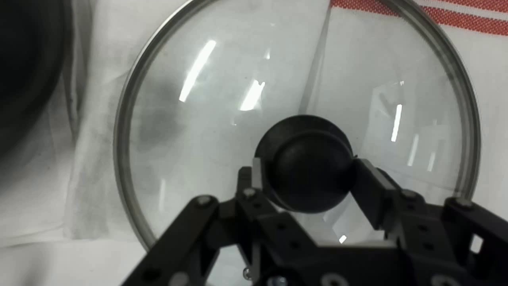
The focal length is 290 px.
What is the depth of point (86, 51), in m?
0.194
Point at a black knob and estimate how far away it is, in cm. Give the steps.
Pixel: (311, 171)
Endpoints: (298, 212), (308, 115)
Span in the image = sqrt((308 - 298)**2 + (212 - 115)**2) = 98 px
Actual span ~ 5.3 cm
Distance = focal length * actual span / span in the image = 290 * 5.3 / 98 = 15.7 cm
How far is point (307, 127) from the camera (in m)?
0.156
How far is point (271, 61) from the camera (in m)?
0.194
